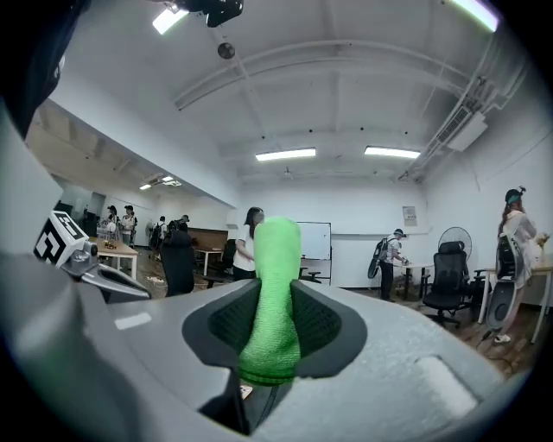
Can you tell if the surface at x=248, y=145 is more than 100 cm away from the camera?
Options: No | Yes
Yes
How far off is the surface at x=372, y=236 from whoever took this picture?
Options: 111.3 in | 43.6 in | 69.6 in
111.3 in
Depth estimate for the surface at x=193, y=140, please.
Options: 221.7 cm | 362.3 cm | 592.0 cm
221.7 cm
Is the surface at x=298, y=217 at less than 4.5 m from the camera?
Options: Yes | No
Yes
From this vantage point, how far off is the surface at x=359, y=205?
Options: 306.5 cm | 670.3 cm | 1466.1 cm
306.5 cm
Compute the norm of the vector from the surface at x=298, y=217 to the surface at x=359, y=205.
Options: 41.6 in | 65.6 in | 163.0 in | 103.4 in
65.6 in
